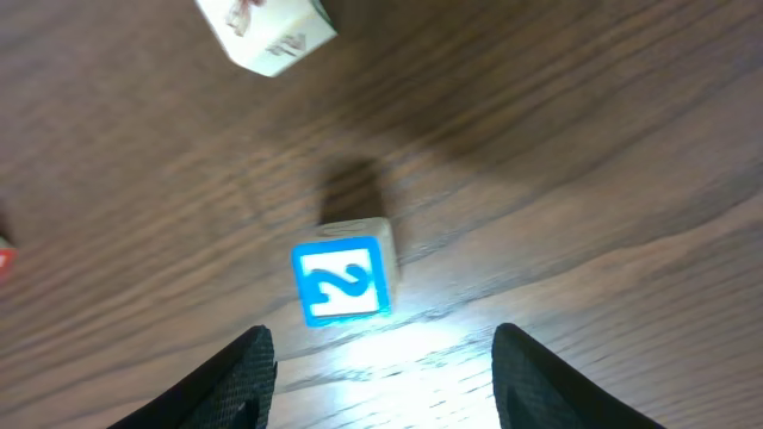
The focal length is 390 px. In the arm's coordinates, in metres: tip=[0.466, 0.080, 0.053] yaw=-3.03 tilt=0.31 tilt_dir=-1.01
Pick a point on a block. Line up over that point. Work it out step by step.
Block: at (268, 31)
Where the gripper would land: (391, 305)
Offset right in the picture ≈ -0.039 m
Offset up in the picture ≈ 0.086 m
Picture right, in the arm's axes = (cos(yaw), sin(yaw)) = (cos(-3.03), sin(-3.03)) = (-0.994, -0.111)
Picture up, in the arm's axes = (-sin(yaw), cos(yaw)) = (0.111, -0.994)
Move = offset right × picture right + offset up × picture up = -0.039 × (-0.994, -0.111) + 0.086 × (0.111, -0.994) = (0.048, -0.081) m
Goal = tip + move = (0.466, 0.080) + (0.048, -0.081) = (0.514, -0.001) m
Distance to move = √(0.048² + (-0.081)²) = 0.094 m
Lined up to begin with (within 0.02 m)? 0.094 ≥ 0.02, so no
